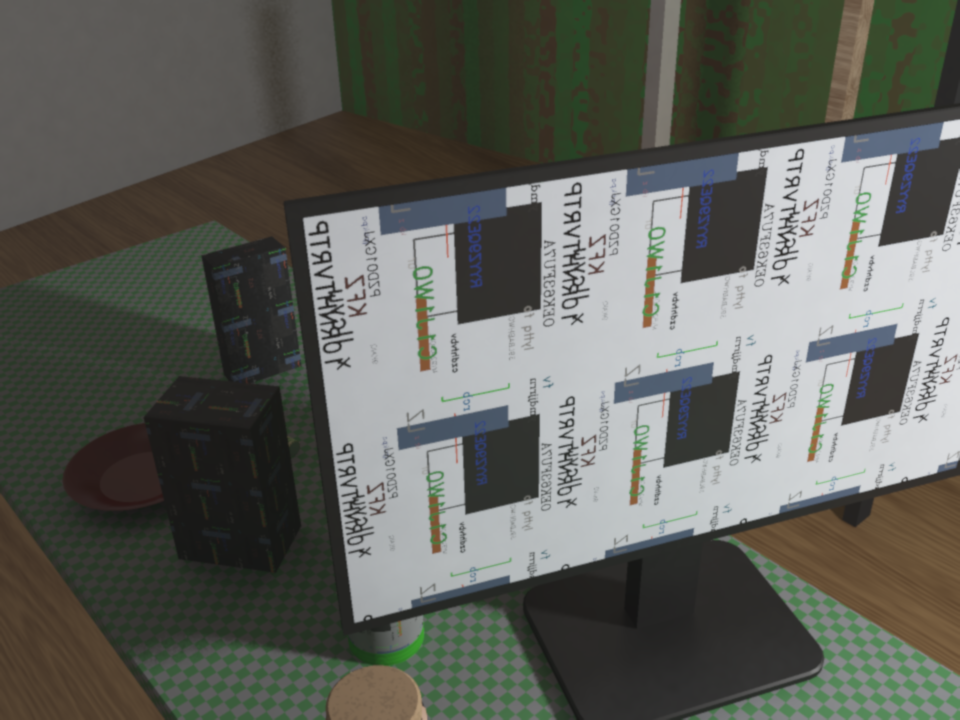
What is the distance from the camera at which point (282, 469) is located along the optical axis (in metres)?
0.928

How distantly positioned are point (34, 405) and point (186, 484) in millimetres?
396

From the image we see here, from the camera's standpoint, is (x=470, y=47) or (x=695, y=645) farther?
(x=470, y=47)

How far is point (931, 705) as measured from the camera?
31.20 inches

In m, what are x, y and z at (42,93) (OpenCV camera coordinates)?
(-1.632, -0.994, 3.709)

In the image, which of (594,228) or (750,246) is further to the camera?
(750,246)

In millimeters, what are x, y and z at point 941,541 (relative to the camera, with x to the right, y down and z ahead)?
(1023, 402, 2205)

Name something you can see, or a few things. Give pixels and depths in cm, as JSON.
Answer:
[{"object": "box", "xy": [252, 310], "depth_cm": 117.2}]

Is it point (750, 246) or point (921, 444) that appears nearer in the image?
point (750, 246)

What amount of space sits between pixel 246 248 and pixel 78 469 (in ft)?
1.010

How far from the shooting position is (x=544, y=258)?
2.050ft

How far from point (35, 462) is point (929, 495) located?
199.6cm

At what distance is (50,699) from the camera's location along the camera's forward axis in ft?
6.215

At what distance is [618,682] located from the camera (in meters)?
0.807

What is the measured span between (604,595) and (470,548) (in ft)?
0.690

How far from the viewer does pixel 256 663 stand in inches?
33.26

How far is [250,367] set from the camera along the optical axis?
1.205 m

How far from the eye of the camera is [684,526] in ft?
2.601
